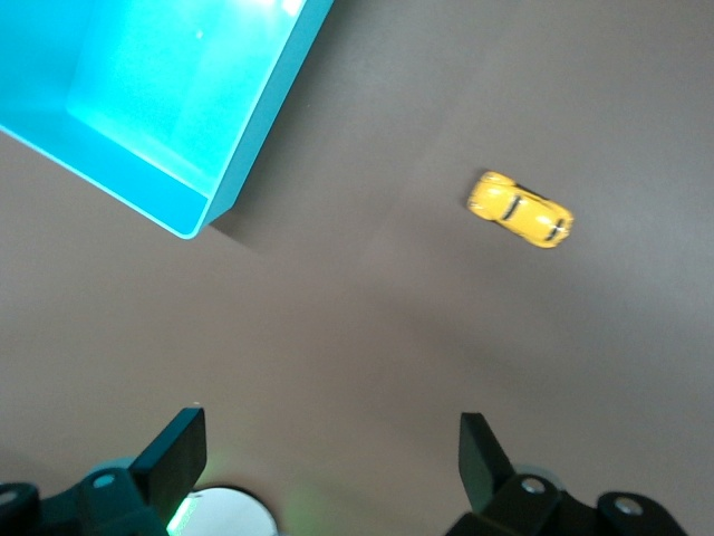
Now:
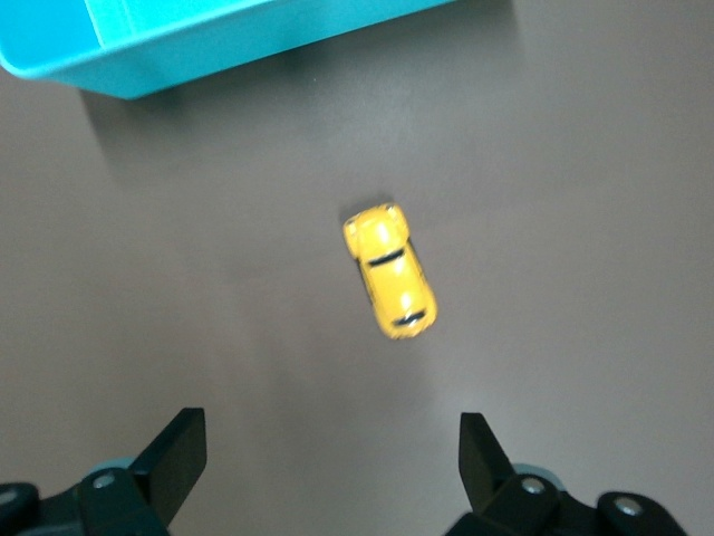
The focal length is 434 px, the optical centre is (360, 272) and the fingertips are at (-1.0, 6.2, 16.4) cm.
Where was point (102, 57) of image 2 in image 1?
[214, 198]
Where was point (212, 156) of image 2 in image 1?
[294, 198]
